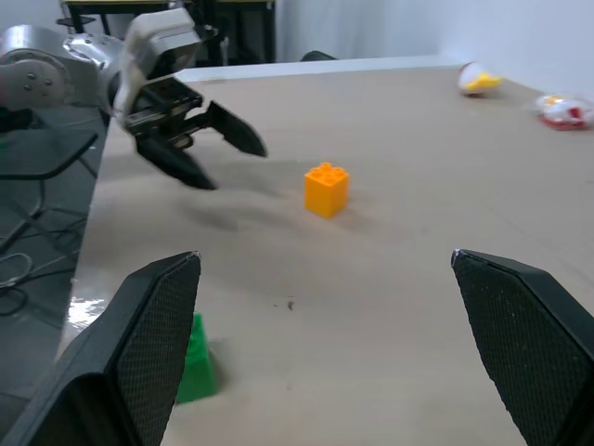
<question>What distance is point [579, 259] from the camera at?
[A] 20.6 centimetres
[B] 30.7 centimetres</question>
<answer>B</answer>
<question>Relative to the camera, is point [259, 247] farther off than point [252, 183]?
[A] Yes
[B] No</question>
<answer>B</answer>
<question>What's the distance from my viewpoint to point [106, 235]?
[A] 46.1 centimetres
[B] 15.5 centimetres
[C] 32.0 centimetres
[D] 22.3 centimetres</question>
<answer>C</answer>
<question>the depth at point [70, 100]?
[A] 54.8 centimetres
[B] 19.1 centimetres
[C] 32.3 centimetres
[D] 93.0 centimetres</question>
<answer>C</answer>
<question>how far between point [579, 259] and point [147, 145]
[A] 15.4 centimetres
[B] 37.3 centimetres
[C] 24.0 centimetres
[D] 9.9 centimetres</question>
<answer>B</answer>
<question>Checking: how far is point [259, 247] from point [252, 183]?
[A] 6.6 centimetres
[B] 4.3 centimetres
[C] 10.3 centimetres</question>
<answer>C</answer>
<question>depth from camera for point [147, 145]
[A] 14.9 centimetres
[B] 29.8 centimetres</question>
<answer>B</answer>
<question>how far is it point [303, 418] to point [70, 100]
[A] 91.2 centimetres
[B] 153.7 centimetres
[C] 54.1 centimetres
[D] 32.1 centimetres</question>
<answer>D</answer>
